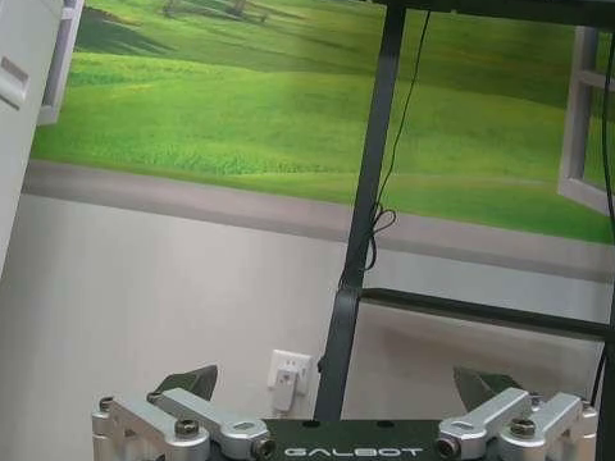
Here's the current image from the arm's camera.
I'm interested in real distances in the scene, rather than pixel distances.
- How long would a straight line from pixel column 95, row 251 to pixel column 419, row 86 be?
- Looks like 83.2 centimetres.
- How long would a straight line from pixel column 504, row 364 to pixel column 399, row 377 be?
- Looks like 22.4 centimetres.
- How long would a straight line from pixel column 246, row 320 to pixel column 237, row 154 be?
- Looks like 38.0 centimetres.
